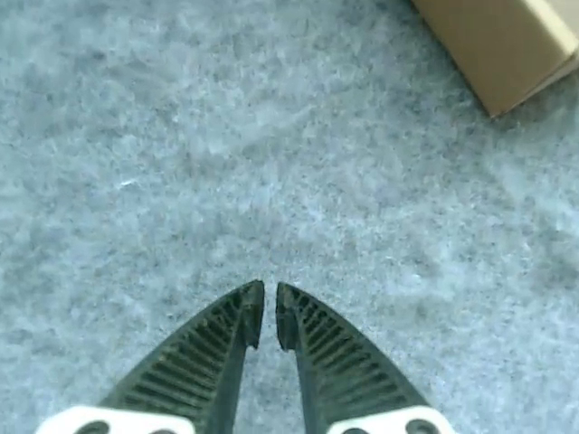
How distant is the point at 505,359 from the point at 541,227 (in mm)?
47

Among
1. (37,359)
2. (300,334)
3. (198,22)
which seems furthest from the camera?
(198,22)

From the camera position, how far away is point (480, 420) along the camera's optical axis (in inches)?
5.19

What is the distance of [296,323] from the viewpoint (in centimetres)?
10.7

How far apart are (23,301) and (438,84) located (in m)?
0.159

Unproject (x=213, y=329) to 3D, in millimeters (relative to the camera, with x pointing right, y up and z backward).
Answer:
(-21, -28, -100)

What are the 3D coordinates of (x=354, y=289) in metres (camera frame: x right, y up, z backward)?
(0.018, -0.024, -0.137)

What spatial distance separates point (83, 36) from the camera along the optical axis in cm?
14.7

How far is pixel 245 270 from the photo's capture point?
0.136m

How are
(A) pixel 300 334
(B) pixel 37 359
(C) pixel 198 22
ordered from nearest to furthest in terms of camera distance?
(A) pixel 300 334
(B) pixel 37 359
(C) pixel 198 22

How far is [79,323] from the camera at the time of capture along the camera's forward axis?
13.1cm

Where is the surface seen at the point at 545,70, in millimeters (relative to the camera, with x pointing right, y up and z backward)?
(69, 41, -115)

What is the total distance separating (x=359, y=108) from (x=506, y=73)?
0.155ft

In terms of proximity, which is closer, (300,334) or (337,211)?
(300,334)

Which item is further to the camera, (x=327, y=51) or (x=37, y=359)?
(x=327, y=51)

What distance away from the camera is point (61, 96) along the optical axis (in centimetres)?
14.3

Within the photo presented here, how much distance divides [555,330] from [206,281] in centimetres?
11.8

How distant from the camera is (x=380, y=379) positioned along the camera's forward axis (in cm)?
8.8

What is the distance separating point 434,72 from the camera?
14.9 centimetres

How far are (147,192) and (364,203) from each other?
74mm

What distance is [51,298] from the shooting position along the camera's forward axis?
5.20 inches

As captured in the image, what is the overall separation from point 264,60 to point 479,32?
72 millimetres

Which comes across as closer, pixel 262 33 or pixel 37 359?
pixel 37 359
